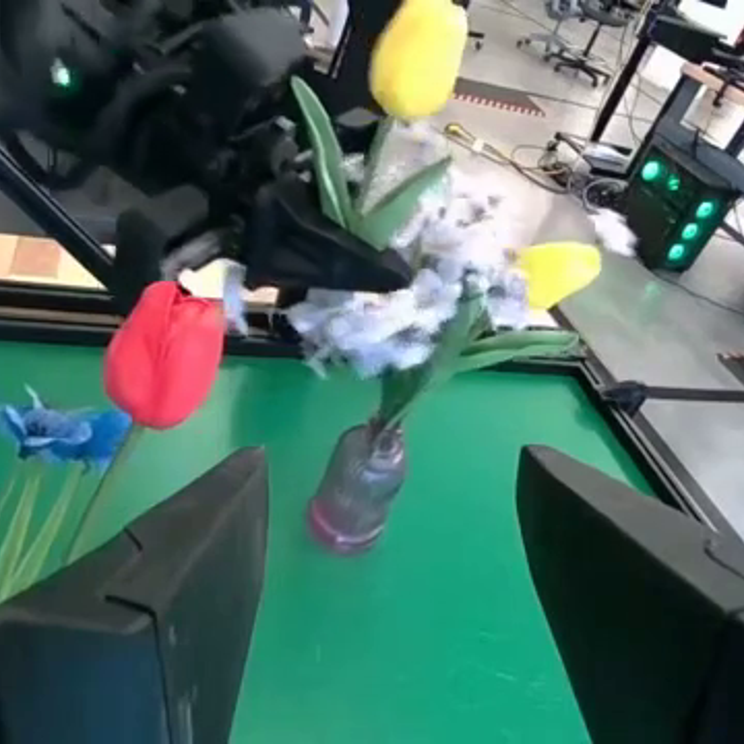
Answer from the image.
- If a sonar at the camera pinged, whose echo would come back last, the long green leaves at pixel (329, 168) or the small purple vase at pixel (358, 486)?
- the small purple vase
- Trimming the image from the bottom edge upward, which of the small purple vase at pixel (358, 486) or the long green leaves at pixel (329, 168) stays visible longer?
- the long green leaves
